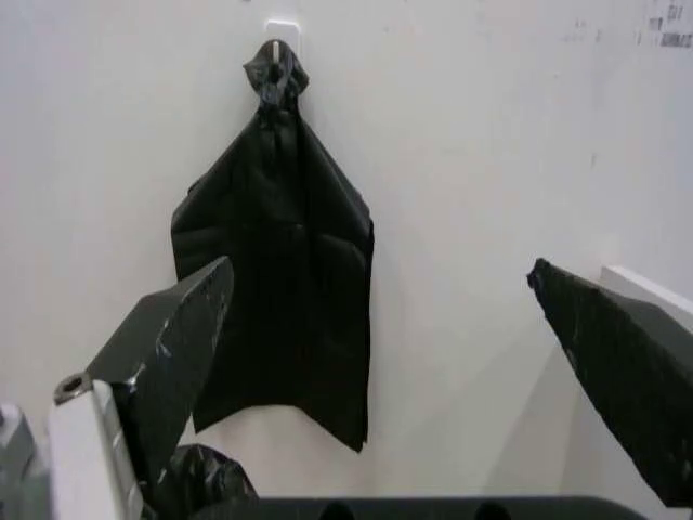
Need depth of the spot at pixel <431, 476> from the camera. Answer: 0.625 m.
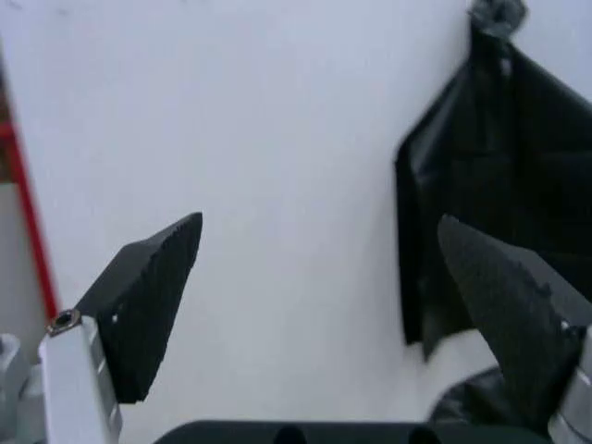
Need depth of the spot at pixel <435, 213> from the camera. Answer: 0.462 m.
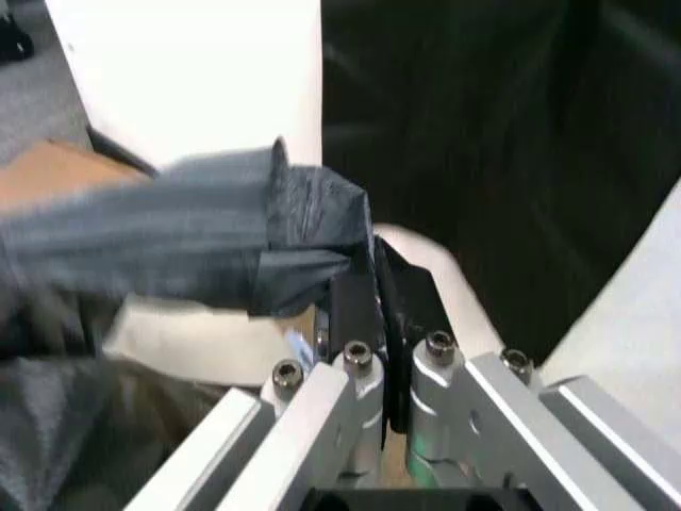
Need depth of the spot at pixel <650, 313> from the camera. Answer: 0.342 m.
